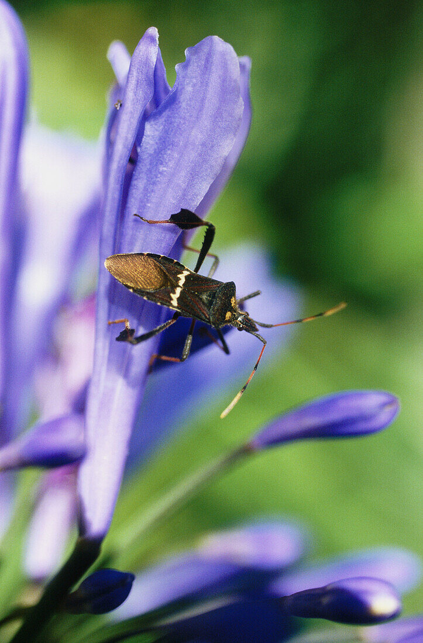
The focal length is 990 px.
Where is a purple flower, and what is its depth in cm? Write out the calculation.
Pixel: (152, 186)
Endpoints: (82, 533), (191, 47)
Size in pixels = √((191 − 82)² + (533 − 47)²) = 498 px
Actual size ≈ 4.8 cm
Distance = focal length × actual size ÷ size in pixels = 990 × 4.8 ÷ 498 = 9.5 cm
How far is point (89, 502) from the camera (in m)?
0.100
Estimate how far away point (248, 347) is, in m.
0.135
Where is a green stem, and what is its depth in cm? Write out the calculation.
Pixel: (178, 497)
Endpoints: (112, 546), (247, 445)
Size in pixels = √((247 − 112)² + (546 − 445)²) = 169 px
Actual size ≈ 1.9 cm
Distance = focal length × actual size ÷ size in pixels = 990 × 1.9 ÷ 169 = 11.1 cm
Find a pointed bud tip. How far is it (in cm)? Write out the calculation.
Pixel: (331, 418)
Endpoints: (250, 441), (398, 403)
Size in pixels = √((398 − 250)² + (441 − 403)²) = 153 px
Actual size ≈ 1.7 cm
Distance = focal length × actual size ÷ size in pixels = 990 × 1.7 ÷ 153 = 11.0 cm
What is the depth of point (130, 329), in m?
0.101
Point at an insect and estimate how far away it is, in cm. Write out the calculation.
Pixel: (189, 294)
Endpoints: (112, 256), (264, 341)
Size in pixels = √((264 − 112)² + (341 − 256)²) = 174 px
Actual size ≈ 1.9 cm
Distance = focal length × actual size ÷ size in pixels = 990 × 1.9 ÷ 174 = 10.8 cm
